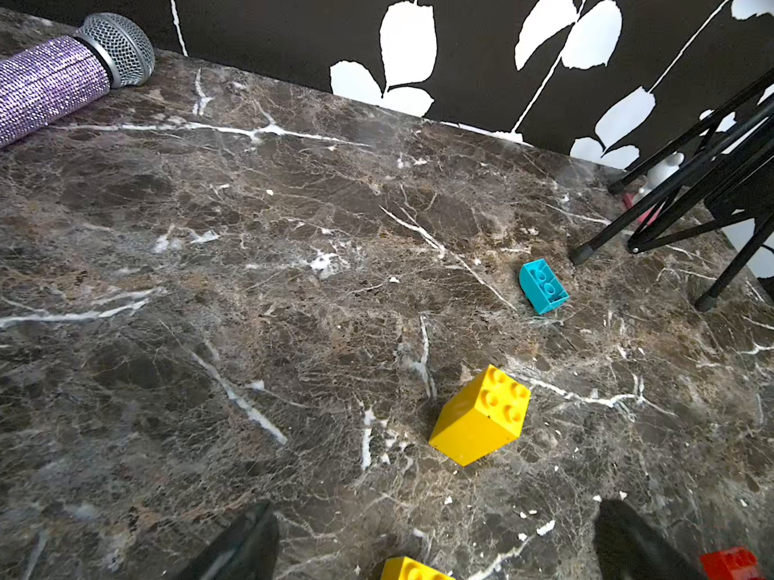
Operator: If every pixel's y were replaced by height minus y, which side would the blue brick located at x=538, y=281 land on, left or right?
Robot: right
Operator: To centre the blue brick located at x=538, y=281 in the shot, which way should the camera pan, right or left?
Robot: right
